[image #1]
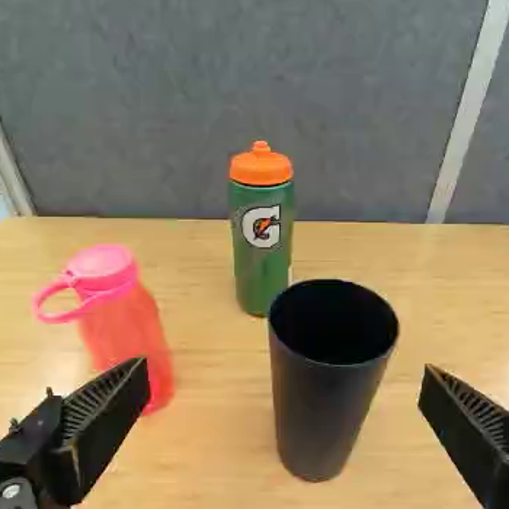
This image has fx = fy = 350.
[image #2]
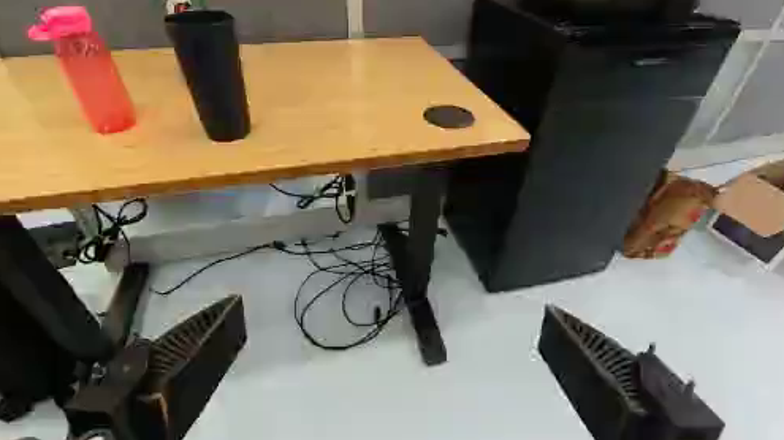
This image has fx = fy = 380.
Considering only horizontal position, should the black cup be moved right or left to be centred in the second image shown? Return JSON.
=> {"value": "right"}
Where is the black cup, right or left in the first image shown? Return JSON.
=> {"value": "right"}
